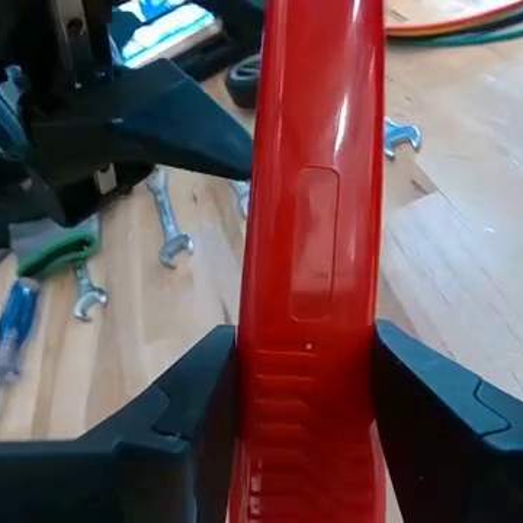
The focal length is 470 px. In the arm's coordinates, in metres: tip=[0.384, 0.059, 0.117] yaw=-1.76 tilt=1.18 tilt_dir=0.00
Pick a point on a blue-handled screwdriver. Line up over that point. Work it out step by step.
Blue-handled screwdriver: at (16, 317)
Going straight down, the gripper lands at: (304, 342)
Error right in the picture: about -0.276 m
Error up in the picture: about 0.169 m
Picture right, in the arm's axes = (cos(yaw), sin(yaw)) = (cos(-1.76), sin(-1.76)) = (-0.188, -0.982)
Picture up, in the arm's axes = (-sin(yaw), cos(yaw)) = (0.982, -0.188)
Move = error right * picture right + error up * picture up = -0.276 * (-0.188, -0.982) + 0.169 * (0.982, -0.188) = (0.218, 0.239) m
Target = tip + move = (0.384, 0.059) + (0.218, 0.239) = (0.602, 0.298) m
Distance to move = sqrt(0.218^2 + 0.239^2) = 0.323 m
Lined up already (within 0.02 m)? 0.323 >= 0.02, so no
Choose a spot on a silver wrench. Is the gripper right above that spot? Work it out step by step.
Silver wrench: at (179, 241)
Going straight down, the gripper lands at: (304, 342)
Error right in the picture: about -0.134 m
Error up in the picture: about 0.206 m
Picture right, in the arm's axes = (cos(yaw), sin(yaw)) = (cos(-1.76), sin(-1.76)) = (-0.188, -0.982)
Picture up, in the arm's axes = (-sin(yaw), cos(yaw)) = (0.982, -0.188)
Move = error right * picture right + error up * picture up = -0.134 * (-0.188, -0.982) + 0.206 * (0.982, -0.188) = (0.227, 0.093) m
Target = tip + move = (0.384, 0.059) + (0.227, 0.093) = (0.611, 0.152) m
Distance to move = sqrt(0.227^2 + 0.093^2) = 0.245 m
Lined up (within 0.02 m)? 0.245 >= 0.02, so no
